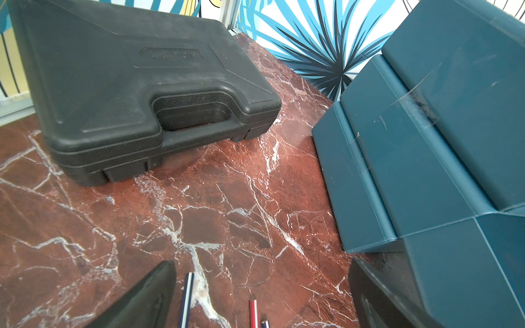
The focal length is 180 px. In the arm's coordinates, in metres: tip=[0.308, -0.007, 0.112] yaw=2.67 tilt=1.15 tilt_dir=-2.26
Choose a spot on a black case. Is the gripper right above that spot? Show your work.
Black case: at (146, 84)
Where the gripper would land: (212, 284)
Error right in the picture ≈ -0.102 m
Error up in the picture ≈ 0.142 m
Picture right, in the arm's axes = (cos(yaw), sin(yaw)) = (cos(2.67), sin(2.67)) = (-0.891, 0.454)
Picture up, in the arm's axes = (-sin(yaw), cos(yaw)) = (-0.454, -0.891)
Move = error right × picture right + error up × picture up = -0.102 × (-0.891, 0.454) + 0.142 × (-0.454, -0.891) = (0.026, -0.173) m
Goal = tip + move = (0.308, -0.007) + (0.026, -0.173) = (0.334, -0.180) m
Distance to move = √(0.026² + (-0.173)²) = 0.175 m
Lined up (within 0.02 m)? 0.175 ≥ 0.02, so no
